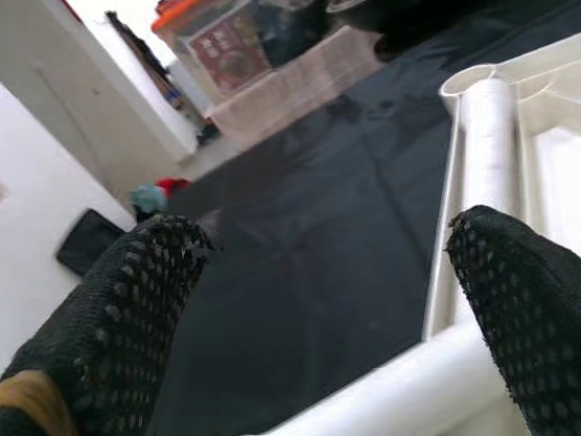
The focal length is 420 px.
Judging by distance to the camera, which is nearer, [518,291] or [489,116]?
[518,291]

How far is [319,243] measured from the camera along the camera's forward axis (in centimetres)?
41.7

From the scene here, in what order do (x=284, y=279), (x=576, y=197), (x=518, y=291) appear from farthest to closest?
1. (x=284, y=279)
2. (x=576, y=197)
3. (x=518, y=291)

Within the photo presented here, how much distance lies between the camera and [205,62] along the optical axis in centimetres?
115.0

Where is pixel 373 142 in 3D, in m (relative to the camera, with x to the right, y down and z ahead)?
(0.101, -0.091, 0.505)

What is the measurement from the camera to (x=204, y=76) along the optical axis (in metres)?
1.177

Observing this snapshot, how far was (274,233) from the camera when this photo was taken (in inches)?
18.88

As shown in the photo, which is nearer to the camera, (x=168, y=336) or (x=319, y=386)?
(x=168, y=336)

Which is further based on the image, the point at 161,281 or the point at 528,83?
the point at 528,83

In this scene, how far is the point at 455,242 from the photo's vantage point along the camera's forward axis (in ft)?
0.322

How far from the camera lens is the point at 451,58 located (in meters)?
0.561

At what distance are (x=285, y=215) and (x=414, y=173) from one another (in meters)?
0.157

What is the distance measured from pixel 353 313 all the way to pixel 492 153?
0.544ft

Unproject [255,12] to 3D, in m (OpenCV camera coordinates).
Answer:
(-0.091, -0.537, 1.077)

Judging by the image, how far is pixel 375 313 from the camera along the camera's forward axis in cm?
31.5

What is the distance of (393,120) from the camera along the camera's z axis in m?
0.521

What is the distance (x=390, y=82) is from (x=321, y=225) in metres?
0.298

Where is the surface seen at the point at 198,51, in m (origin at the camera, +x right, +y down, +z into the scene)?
(-0.253, -0.456, 1.136)

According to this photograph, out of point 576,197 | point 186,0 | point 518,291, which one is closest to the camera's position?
point 518,291

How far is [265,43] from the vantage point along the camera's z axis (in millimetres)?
1104

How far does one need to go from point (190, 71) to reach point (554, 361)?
1.231 metres

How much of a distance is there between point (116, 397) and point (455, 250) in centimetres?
7.7
